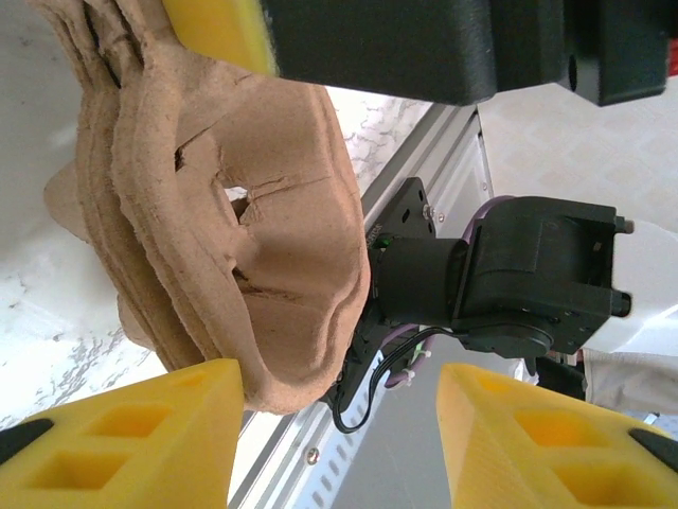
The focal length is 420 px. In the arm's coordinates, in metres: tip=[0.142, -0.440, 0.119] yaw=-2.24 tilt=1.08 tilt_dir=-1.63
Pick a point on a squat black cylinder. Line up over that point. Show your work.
Squat black cylinder: pixel (417, 270)
Spot straight below the gripper: (272, 367)
Offset right in the picture ≈ 0.174 m
Offset up in the picture ≈ 0.022 m
Picture right, in the arm's axes = (cos(yaw), sin(yaw)) = (cos(-2.24), sin(-2.24)) = (-0.620, -0.784)
Picture up, in the arm's axes = (-sin(yaw), cos(yaw)) = (0.784, -0.620)
Move = offset right * picture right + offset up * picture up = 0.174 * (-0.620, -0.784) + 0.022 * (0.784, -0.620) = (-0.091, -0.150) m
Target = tip + move = (0.142, -0.440) + (-0.091, -0.150) = (0.051, -0.590) m
Length of the move = sqrt((-0.091)^2 + (-0.150)^2) = 0.175 m
Lined up before moving (within 0.02 m)? 0.175 >= 0.02, so no
